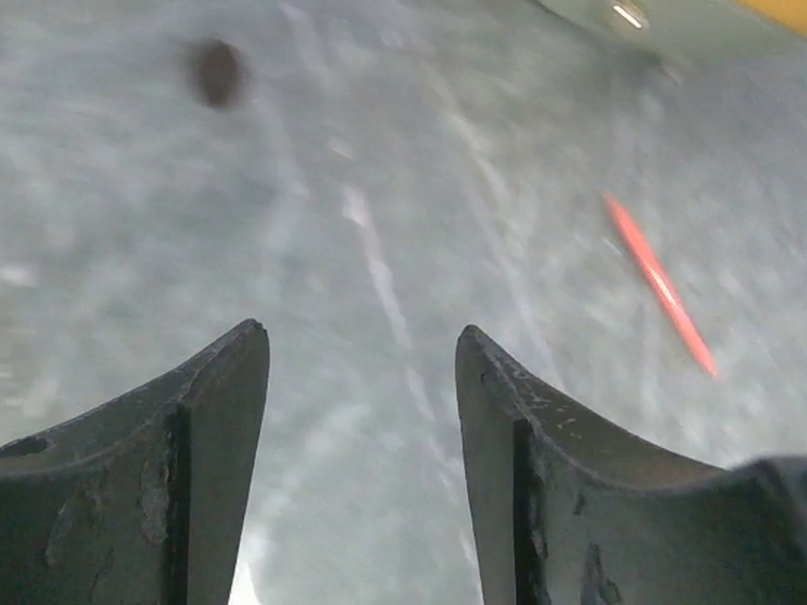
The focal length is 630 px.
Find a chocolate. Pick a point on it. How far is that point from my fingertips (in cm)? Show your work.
Where the fingertips would meet: pixel (359, 333), depth ≈ 14.9 cm
Chocolate: pixel (215, 71), depth ≈ 34.7 cm
Forward = object depth - fingertip depth = 34.7 - 14.9 = 19.8 cm
Right of the fingertips ≈ -8.7 cm
Down from the fingertips ≈ -12.1 cm
Straight-line distance = √(forward² + right² + down²) = √(19.8² + (-8.7)² + (-12.1)²) = 24.8 cm
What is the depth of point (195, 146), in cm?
34.2
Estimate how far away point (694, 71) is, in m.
0.460
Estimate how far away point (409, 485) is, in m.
0.363
